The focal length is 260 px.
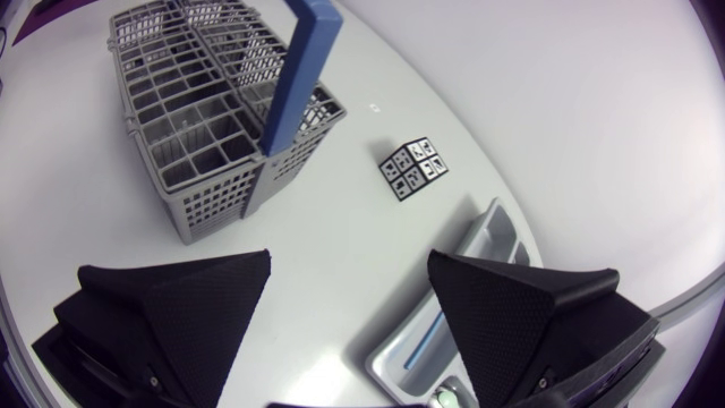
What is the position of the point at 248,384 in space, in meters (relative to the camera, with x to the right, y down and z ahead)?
(-0.092, 0.172, 0.167)

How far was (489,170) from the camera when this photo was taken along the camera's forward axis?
1.848 ft

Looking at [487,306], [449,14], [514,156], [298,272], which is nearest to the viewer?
[487,306]

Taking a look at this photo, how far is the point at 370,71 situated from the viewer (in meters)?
0.482

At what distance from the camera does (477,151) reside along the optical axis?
1.871 ft

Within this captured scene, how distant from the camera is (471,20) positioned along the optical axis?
0.457 m

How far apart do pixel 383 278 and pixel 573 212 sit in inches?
23.49

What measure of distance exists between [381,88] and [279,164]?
360 mm

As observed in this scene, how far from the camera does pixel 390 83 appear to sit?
1.639ft

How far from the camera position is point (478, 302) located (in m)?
0.065

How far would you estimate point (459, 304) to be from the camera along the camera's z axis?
76 millimetres

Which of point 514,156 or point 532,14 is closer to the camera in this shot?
point 532,14

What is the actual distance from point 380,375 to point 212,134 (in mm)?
244

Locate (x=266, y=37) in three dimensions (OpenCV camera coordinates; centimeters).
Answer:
(-7.6, -13.7, 19.3)

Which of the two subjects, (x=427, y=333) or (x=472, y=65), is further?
(x=472, y=65)

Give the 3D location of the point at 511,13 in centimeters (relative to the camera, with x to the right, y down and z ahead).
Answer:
(35.3, -39.5, 38.6)

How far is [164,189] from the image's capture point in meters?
0.107

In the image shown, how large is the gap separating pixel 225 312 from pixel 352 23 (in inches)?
27.17

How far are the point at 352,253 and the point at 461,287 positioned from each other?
21.5cm

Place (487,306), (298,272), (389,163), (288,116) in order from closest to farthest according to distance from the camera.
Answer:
1. (487,306)
2. (288,116)
3. (298,272)
4. (389,163)

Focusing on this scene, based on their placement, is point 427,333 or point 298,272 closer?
point 298,272

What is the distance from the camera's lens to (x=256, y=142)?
0.472ft

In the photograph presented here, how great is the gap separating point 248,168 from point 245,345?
0.161 metres
